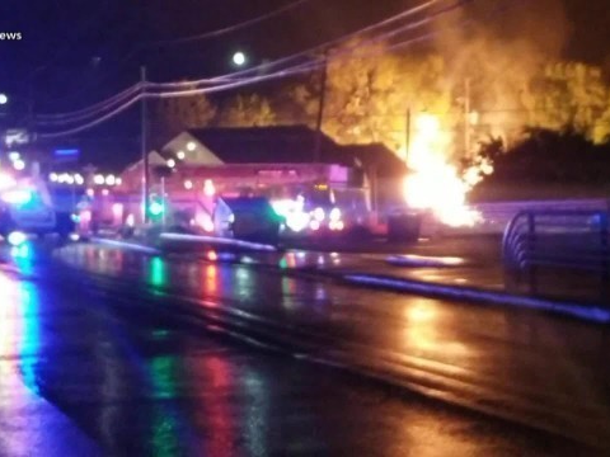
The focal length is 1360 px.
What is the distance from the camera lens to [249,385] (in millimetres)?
12914

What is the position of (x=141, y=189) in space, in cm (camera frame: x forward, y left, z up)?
(5693, 683, 162)

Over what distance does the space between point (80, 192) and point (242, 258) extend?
24419mm

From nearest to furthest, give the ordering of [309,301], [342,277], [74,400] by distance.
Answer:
[74,400] → [309,301] → [342,277]

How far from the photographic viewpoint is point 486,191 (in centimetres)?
6677

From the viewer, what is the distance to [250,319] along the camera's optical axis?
748 inches

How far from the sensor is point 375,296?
2321 centimetres

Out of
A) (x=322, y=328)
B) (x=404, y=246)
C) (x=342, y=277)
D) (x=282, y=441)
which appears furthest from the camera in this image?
(x=404, y=246)

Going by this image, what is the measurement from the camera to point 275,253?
36.9m

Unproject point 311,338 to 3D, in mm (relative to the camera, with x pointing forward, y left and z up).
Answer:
(16750, -86, -1355)

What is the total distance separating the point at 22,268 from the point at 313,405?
19.9 meters

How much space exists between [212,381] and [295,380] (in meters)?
0.80

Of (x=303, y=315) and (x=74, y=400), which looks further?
(x=303, y=315)

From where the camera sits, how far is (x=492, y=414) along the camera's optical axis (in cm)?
1114

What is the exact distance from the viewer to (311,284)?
25828 millimetres

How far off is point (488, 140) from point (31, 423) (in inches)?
2455

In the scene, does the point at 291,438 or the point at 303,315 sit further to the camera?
the point at 303,315

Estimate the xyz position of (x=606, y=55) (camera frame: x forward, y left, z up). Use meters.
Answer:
(64.83, -14.43, 8.29)

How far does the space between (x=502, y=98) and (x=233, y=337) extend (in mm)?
57564

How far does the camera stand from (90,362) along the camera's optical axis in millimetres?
14685

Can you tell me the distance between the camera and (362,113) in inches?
3146

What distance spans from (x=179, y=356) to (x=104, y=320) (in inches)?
170

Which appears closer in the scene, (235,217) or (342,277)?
(342,277)
